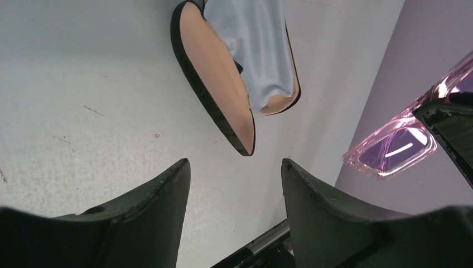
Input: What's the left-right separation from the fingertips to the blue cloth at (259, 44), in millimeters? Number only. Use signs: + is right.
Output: 25
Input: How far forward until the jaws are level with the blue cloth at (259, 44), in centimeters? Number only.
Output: 15.4
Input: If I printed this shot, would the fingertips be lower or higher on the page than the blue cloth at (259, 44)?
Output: lower
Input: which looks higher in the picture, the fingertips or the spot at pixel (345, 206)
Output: the fingertips
